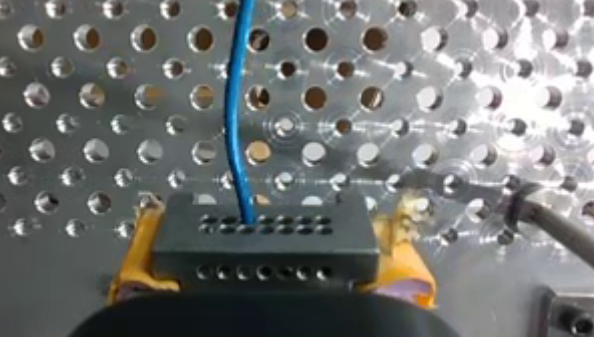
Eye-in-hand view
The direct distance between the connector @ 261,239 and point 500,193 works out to 13 cm.
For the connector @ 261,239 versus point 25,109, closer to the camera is the connector @ 261,239.
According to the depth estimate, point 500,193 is 22 cm from the camera.
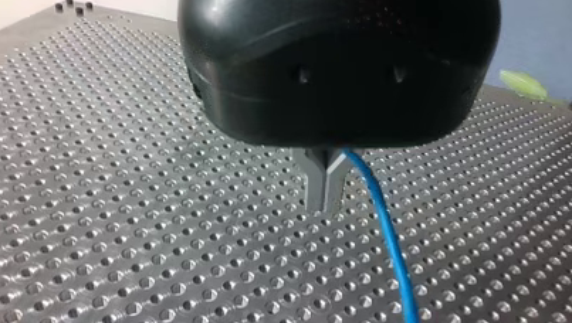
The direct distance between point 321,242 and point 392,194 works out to 10 cm.
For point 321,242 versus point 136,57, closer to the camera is point 321,242.
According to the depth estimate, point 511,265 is 34 cm from the camera.
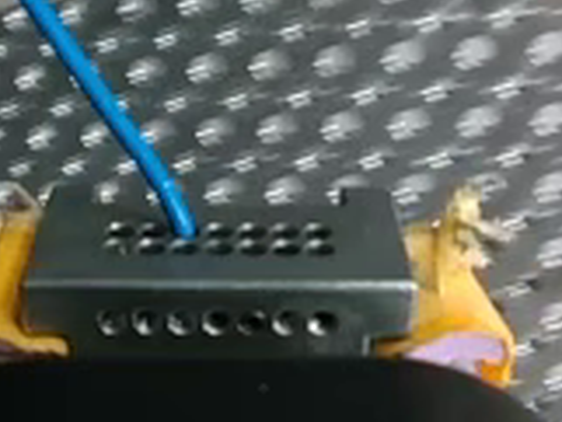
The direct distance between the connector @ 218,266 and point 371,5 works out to 20 cm.
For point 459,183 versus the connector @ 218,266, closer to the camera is the connector @ 218,266.
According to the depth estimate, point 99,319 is 12 cm from the camera.
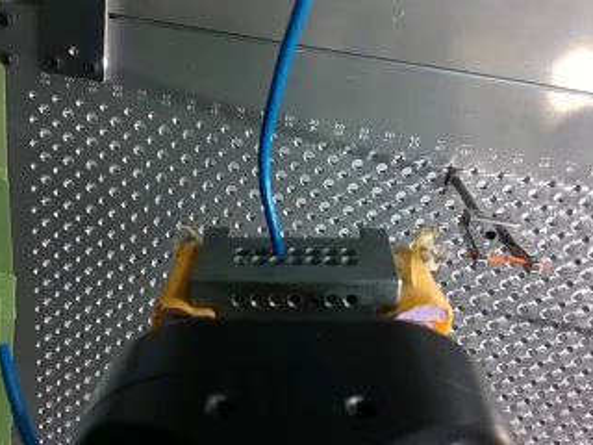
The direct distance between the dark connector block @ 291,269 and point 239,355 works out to 4 cm.
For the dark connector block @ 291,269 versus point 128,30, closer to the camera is the dark connector block @ 291,269.
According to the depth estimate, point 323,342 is 8 cm from the camera.
